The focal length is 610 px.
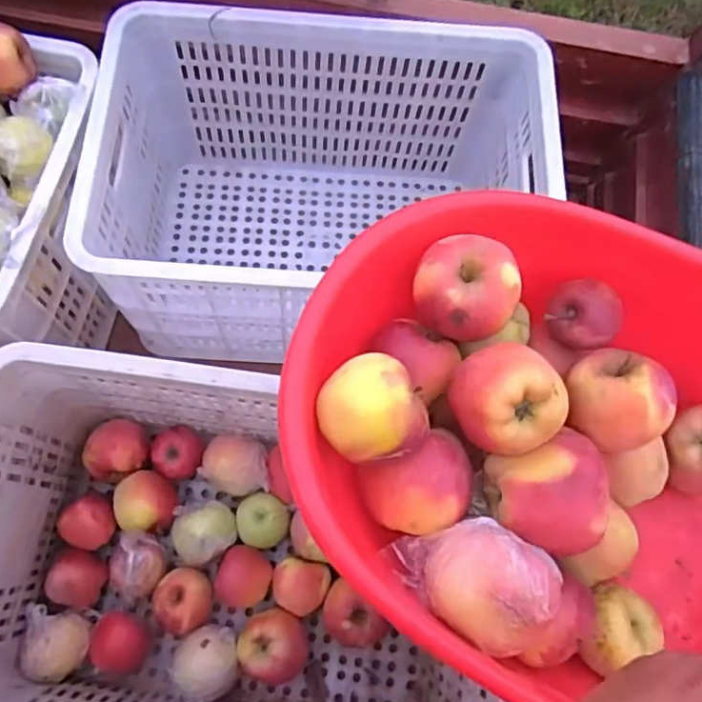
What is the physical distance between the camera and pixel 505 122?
2.744ft

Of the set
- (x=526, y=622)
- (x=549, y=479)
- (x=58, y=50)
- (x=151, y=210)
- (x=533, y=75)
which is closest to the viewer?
(x=526, y=622)

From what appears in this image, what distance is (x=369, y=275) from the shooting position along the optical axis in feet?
1.398

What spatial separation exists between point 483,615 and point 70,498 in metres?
0.592

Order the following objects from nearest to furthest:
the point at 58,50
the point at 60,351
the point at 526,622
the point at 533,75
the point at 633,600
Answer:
the point at 526,622, the point at 633,600, the point at 60,351, the point at 58,50, the point at 533,75

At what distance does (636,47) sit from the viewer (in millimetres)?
725

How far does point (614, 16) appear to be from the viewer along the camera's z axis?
1.753 m

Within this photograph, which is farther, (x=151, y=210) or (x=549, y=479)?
(x=151, y=210)

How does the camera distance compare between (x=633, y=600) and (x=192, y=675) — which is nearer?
(x=633, y=600)

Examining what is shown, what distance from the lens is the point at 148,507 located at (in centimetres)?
74.1

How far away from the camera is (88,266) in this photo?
23.50 inches

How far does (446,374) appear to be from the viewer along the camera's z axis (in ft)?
1.462

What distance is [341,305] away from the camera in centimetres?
41.6

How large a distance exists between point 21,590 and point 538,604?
1.912 feet

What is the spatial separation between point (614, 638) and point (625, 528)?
8.2 centimetres

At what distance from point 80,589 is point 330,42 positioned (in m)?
0.725

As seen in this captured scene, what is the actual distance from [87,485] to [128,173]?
1.353 ft

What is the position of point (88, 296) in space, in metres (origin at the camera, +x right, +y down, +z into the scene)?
(-0.343, -0.071, 0.781)

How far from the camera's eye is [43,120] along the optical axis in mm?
625

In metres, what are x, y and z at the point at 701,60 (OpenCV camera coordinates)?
(0.412, -0.343, 0.728)

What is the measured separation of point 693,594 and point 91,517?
637 millimetres

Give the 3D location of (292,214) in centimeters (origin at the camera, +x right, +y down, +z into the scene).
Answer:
(-9.2, -21.5, 95.4)

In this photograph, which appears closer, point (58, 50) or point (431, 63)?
point (58, 50)
